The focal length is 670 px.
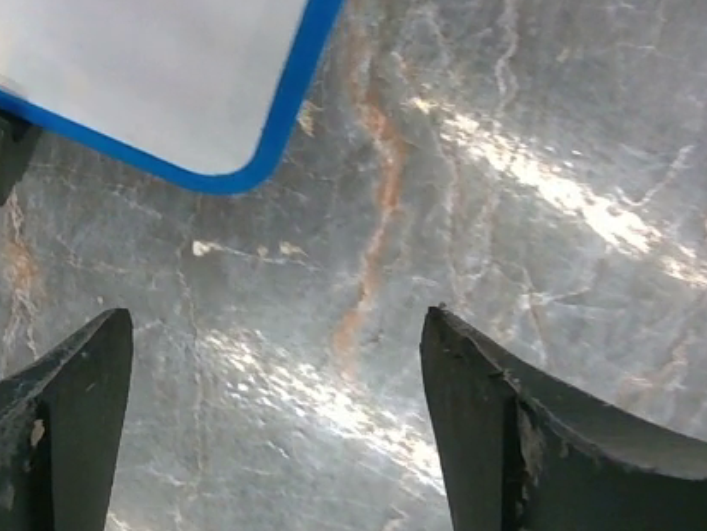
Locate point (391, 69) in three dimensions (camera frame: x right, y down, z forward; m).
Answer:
(0.010, -0.052, 0.179)

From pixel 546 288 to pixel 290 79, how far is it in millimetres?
104

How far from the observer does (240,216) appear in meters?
0.188

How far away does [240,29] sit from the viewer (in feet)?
0.411

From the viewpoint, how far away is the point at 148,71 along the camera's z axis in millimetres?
137

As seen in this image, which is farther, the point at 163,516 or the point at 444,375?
the point at 163,516

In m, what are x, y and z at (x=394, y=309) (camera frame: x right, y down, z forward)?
(0.012, 0.013, 0.197)

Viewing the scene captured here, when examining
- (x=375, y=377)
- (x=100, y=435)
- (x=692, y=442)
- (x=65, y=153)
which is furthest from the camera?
(x=375, y=377)

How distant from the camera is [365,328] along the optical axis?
199mm

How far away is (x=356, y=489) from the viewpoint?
0.214 m

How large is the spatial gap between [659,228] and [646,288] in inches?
0.69

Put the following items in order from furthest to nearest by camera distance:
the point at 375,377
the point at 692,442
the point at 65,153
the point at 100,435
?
the point at 375,377 → the point at 65,153 → the point at 100,435 → the point at 692,442

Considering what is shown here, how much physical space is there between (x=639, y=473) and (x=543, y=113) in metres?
0.134

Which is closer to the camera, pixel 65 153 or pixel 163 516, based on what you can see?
pixel 65 153

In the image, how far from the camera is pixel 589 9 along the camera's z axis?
177mm

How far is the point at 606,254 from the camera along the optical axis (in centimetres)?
19.5

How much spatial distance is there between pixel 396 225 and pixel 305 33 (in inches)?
3.06

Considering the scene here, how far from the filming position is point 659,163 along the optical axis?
0.188m

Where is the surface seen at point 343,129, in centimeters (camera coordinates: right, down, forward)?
(-0.3, -3.7, 18.3)

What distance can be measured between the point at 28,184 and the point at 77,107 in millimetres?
47

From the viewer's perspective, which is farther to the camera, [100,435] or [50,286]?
[50,286]

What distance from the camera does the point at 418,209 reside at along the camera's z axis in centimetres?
18.9
